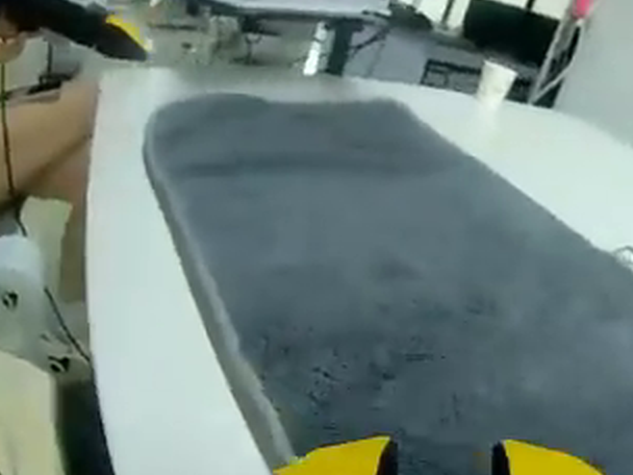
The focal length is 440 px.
From where the picture was taken, the spot at pixel (402,396) is about 17.6 cm away.
Between the spot at pixel (432,46) and the spot at pixel (500,226), the object deeper in the scene is the spot at pixel (432,46).
Along the camera's viewing axis, the spot at pixel (398,348) is 20.1 cm out.
The estimated distance from the spot at pixel (500,226) to the spot at pixel (521,80) is 268.6 cm.
